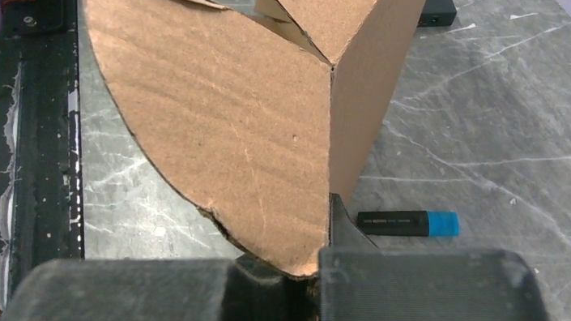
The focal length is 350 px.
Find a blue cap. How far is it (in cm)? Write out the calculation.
Position in the image: (442, 220)
Edge pixels: (429, 224), (458, 224)
Apparent size = 458 - 429 = 29 px
Actual size ≈ 3.1 cm
Distance from the camera = focal length * actual size / apparent size = 350 * 3.1 / 29 = 37.4 cm
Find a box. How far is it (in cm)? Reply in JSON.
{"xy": [252, 95], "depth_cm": 8.3}
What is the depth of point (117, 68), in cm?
7.0
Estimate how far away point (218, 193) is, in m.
0.07
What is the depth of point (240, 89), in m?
0.08
